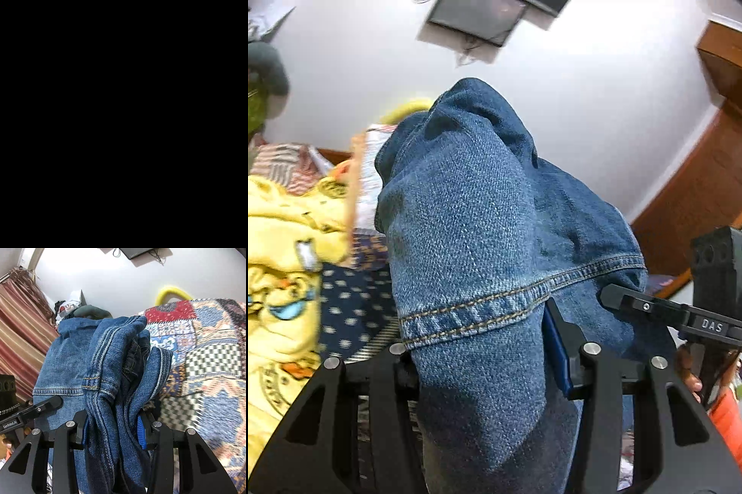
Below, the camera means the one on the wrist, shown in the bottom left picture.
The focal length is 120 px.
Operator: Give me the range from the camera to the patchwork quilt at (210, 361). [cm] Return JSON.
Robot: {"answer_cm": 25.4}
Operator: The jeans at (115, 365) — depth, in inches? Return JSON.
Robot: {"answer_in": 3.7}
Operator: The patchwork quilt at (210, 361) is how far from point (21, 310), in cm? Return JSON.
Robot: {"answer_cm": 210.5}
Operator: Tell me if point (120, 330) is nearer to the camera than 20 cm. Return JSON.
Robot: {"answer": true}
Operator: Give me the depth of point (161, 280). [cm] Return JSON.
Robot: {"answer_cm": 85.9}
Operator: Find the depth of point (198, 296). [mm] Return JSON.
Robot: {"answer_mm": 813}
